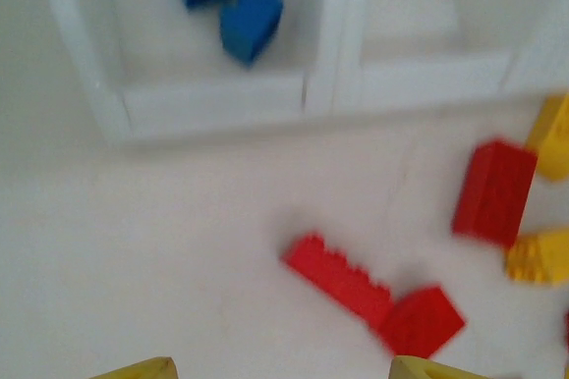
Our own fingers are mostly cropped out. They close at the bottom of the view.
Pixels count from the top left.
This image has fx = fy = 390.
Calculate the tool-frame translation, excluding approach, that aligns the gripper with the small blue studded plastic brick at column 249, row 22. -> It's 1.8 cm left and 8.5 cm up in the gripper's frame.
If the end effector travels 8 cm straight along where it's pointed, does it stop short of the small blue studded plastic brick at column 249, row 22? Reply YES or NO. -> YES
